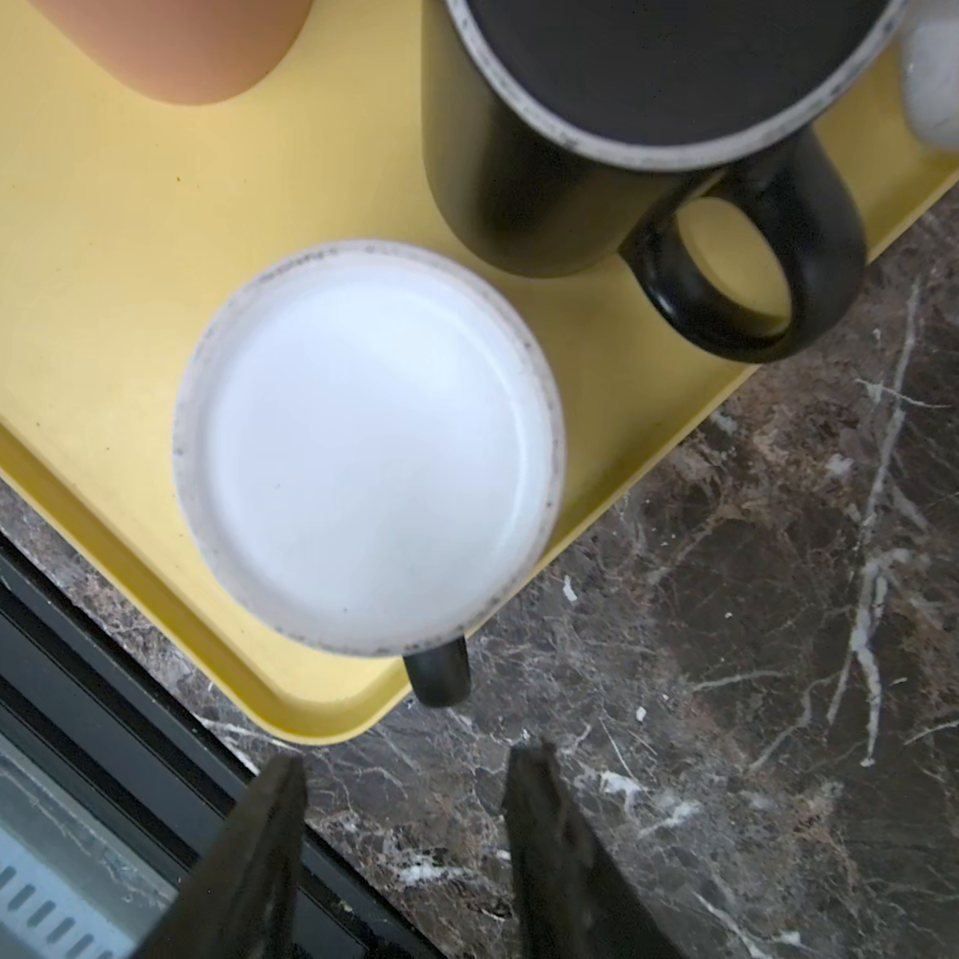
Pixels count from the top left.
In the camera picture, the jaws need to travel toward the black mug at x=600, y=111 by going up.
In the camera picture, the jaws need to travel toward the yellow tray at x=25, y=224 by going up.
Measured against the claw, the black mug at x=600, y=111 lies right.
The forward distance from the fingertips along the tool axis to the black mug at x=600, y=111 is 0.040 meters.
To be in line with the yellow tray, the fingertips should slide 0.127 meters to the left.
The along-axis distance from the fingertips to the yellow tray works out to 0.139 meters.
